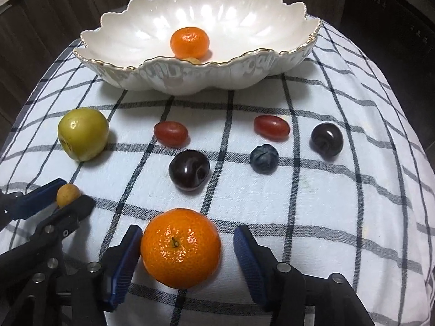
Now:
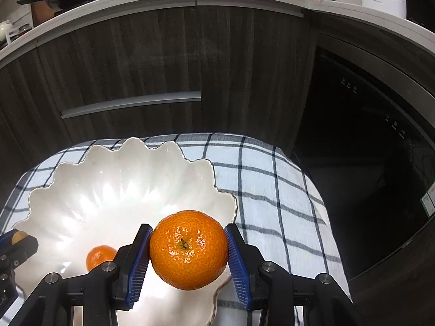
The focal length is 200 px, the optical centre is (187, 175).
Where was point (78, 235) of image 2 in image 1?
[151, 45]
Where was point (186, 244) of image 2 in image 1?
moved
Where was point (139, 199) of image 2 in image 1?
[211, 22]
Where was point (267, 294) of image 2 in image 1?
on the gripper
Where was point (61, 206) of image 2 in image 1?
[132, 28]
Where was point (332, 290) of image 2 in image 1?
on the gripper
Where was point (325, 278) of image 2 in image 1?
on the gripper
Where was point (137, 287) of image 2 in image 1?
on the gripper
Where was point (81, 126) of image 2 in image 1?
hidden
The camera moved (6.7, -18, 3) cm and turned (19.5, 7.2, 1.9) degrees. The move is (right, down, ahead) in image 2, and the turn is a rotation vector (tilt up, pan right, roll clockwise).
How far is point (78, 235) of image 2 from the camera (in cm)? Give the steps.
In image 1: (151, 45)
Lens distortion: too large to triangulate
Depth by eye ≈ 24.5 cm
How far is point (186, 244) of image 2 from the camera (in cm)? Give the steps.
In image 1: it moved, so can't triangulate
Depth by eye ≈ 9.2 cm
